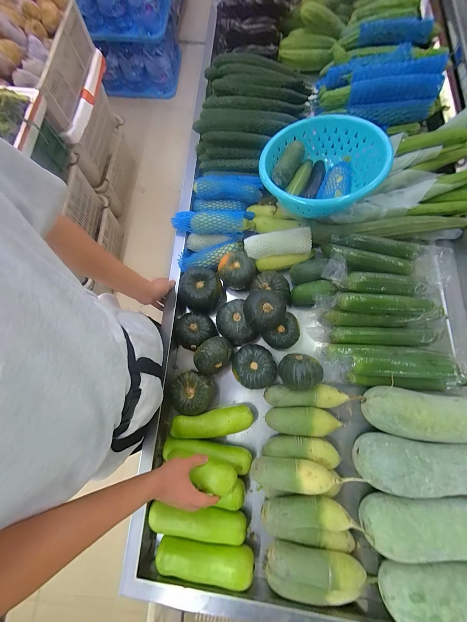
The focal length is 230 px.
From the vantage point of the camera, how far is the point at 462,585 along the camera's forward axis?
0.414 m

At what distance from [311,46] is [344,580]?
1616 mm

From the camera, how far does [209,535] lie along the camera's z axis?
50.6cm

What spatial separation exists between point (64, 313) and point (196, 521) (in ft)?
1.761

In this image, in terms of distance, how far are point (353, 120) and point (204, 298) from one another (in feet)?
2.013

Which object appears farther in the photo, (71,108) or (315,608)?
(71,108)

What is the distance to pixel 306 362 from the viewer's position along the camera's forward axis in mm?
560

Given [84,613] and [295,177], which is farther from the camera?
[84,613]

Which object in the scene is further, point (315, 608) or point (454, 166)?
point (454, 166)

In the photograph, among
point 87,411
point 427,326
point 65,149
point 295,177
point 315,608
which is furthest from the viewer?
point 65,149

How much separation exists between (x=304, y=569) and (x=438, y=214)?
0.874 meters

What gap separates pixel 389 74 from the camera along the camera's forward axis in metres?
0.677

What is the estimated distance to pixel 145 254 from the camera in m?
1.737

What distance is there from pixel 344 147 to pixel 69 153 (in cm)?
113.7

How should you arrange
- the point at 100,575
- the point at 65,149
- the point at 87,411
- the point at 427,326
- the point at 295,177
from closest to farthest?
the point at 87,411 < the point at 427,326 < the point at 295,177 < the point at 65,149 < the point at 100,575

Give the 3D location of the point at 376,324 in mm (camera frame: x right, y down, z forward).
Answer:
(375, 36, 605)

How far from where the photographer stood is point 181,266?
69.3cm

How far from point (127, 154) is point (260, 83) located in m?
1.133

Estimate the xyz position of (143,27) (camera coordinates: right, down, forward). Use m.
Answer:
(-0.559, -1.771, 1.440)

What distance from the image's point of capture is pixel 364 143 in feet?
2.089

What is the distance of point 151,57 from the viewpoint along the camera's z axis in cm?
158.2

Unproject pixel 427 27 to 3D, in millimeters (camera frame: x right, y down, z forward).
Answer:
(653, -952, 776)

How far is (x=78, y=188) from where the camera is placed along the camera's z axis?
1.087m
